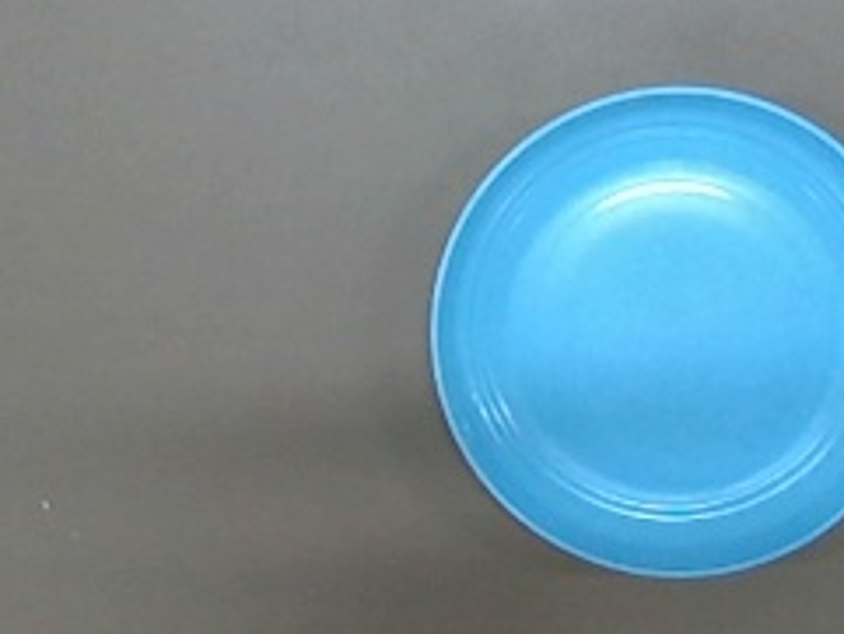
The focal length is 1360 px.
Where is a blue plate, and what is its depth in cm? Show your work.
Pixel: (681, 295)
Edge pixels: (679, 89), (679, 576)
Size in the image = 576 - 89 = 487 px
Physical size: about 19.8 cm
Distance = focal length * physical size / size in the image = 1360 * 19.8 / 487 = 55.3 cm
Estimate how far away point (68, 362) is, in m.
0.582
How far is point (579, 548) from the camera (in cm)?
55.6
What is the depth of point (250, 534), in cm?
58.2
